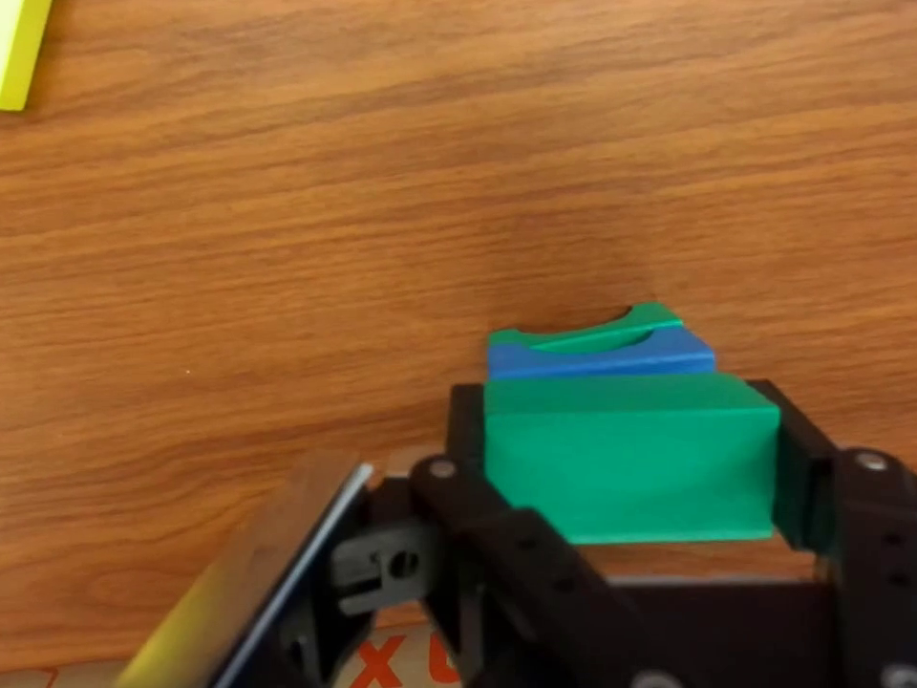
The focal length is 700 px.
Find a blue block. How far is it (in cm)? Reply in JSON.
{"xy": [623, 361], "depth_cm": 19.3}
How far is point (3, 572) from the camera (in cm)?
26.1
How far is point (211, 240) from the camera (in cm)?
23.1
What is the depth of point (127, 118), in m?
0.221
